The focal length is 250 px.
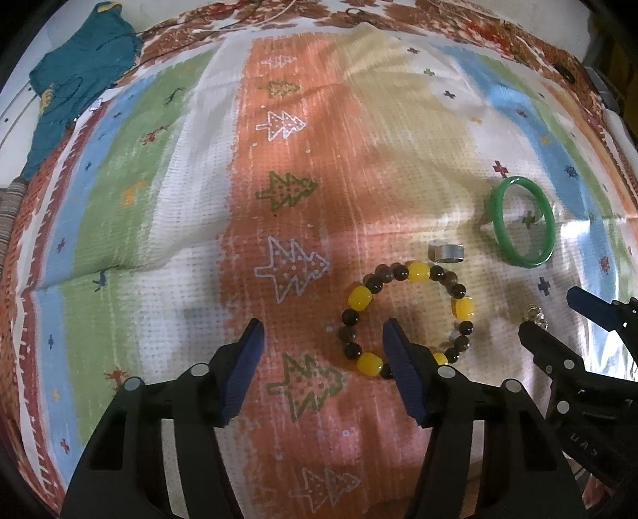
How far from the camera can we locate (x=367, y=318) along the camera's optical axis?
0.135m

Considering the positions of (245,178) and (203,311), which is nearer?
(203,311)

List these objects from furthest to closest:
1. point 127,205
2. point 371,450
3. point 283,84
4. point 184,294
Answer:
point 283,84, point 127,205, point 184,294, point 371,450

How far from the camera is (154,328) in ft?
0.404

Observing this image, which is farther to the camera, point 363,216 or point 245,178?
point 245,178

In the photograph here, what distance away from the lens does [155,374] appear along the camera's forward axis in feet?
0.379

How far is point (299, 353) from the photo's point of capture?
12.7 cm

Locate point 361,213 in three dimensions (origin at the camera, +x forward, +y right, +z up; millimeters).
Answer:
(147, 23, 31)

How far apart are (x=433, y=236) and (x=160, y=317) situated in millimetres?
179

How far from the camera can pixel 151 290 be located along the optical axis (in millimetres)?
126

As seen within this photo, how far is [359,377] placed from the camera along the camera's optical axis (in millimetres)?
124

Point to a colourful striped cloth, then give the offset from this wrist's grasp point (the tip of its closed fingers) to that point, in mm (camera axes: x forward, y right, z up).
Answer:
(167, 168), offset (40, -135, 117)

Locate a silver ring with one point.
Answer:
(446,252)

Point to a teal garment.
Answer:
[75, 76]

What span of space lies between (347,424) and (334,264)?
0.092 metres

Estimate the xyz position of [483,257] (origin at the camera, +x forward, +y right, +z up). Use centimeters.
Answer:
(14.3, 11.1, 0.4)

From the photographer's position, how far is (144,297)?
0.125 m

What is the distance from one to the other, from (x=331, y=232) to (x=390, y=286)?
47 millimetres

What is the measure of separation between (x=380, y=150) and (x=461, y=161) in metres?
0.071

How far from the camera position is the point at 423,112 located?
0.188 metres
